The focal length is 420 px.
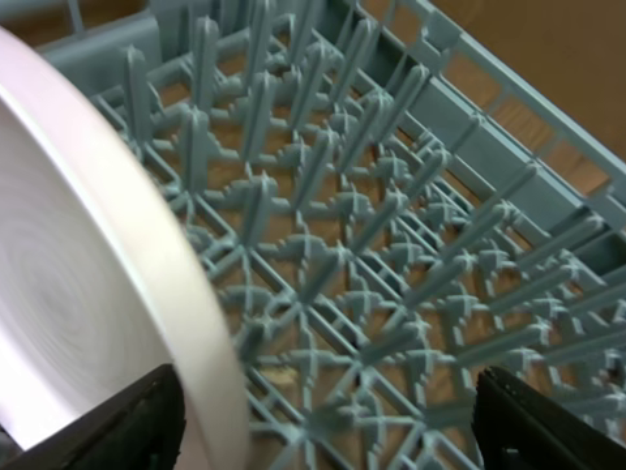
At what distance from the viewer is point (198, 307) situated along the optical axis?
3.60 inches

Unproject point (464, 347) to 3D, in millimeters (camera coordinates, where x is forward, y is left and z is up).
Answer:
(284, -104, -77)

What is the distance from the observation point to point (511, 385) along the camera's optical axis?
0.262 feet

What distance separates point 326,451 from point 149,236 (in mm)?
200

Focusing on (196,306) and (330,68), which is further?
(330,68)

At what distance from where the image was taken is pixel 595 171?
1.029ft

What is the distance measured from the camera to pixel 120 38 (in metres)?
0.28

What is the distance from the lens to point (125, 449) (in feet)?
0.23

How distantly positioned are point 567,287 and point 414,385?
174mm

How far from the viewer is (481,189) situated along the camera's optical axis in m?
0.37

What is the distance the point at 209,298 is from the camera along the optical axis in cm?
9.4

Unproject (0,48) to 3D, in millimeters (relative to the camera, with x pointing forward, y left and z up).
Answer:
(87, 63, 37)

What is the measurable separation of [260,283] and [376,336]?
0.274 feet

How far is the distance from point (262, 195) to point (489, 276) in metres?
0.19

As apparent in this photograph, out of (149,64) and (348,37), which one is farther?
(348,37)

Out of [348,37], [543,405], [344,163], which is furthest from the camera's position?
[348,37]

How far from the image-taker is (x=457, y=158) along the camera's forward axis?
1.208 ft

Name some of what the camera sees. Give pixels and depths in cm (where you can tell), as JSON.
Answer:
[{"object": "pale-pink plate", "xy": [33, 248]}, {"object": "grey dish rack", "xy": [437, 235], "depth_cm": 32.9}]
